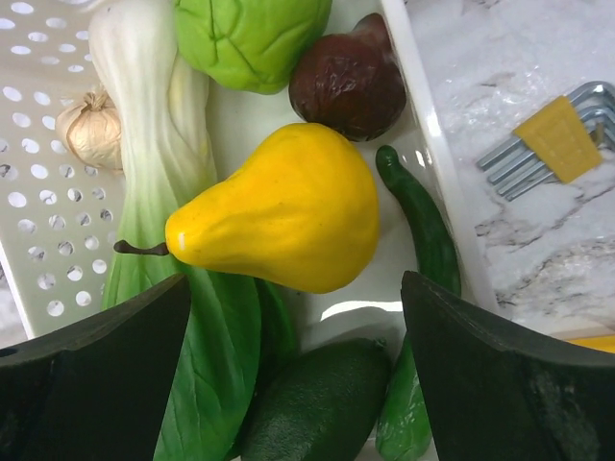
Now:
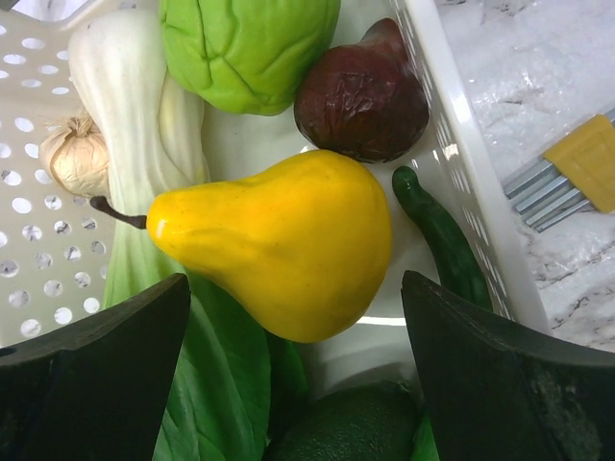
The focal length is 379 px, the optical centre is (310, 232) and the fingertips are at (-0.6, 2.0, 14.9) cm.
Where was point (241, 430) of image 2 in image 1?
[233, 374]
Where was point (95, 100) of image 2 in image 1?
[113, 76]
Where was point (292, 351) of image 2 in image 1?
[280, 308]
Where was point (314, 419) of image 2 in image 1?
[298, 369]
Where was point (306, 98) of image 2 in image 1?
[299, 79]
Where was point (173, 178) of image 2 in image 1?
[180, 149]
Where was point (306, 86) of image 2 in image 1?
[300, 68]
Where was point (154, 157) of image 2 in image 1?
[163, 130]
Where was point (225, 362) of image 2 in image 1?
[221, 314]
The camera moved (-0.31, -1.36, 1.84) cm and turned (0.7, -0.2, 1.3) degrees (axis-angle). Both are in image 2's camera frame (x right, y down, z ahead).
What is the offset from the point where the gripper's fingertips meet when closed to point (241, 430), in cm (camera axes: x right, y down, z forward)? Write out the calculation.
In image 1: (233, 374)
Lens distortion: small
Without the rotation = (233, 374) rotated by (-0.7, 0.2, -1.3) degrees = (237, 381)
Disparity in y = 381 - 430 = -49 px
Pixels from centre = 381 - 232 = 149 px
Depth = (focal length * move down - pixels from centre * move ahead) / disparity = (379 * (-1.36) - 149 * 1.84) / (-49) = (-515.44 - 274.16) / (-49) = -789.6 / (-49) = 16.1 cm
Right of the camera = (x - centre x) * depth / focal length = (241 - 310) * 16.1 / 379 = -2.9 cm
Down from the camera = (y - centre y) * depth / focal length = (430 - 232) * 16.1 / 379 = 8.4 cm
From the fingertips = (right, down, depth) - fingertips = (-2.9, 8.4, 16.1) - (-0.6, 2.0, 14.9) = (-2.3, 6.4, 1.2) cm
Between the fingers? no
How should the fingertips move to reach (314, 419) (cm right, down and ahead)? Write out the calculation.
In image 1: (298, 369)
Lens distortion: small
Without the rotation = (298, 369) rotated by (-0.7, 0.2, -1.3) degrees = (302, 374)
Disparity in y = 374 - 419 = -45 px
Pixels from centre = 374 - 232 = 142 px
Depth = (focal length * move down - pixels from centre * move ahead) / disparity = (379 * (-1.36) - 142 * 1.84) / (-45) = (-515.44 - 261.28) / (-45) = -776.72 / (-45) = 17.3 cm
Right of the camera = (x - centre x) * depth / focal length = (314 - 310) * 17.3 / 379 = 0.2 cm
Down from the camera = (y - centre y) * depth / focal length = (419 - 232) * 17.3 / 379 = 8.5 cm
From the fingertips = (right, down, depth) - fingertips = (0.2, 8.5, 17.3) - (-0.6, 2.0, 14.9) = (0.8, 6.5, 2.4) cm
Between the fingers? no
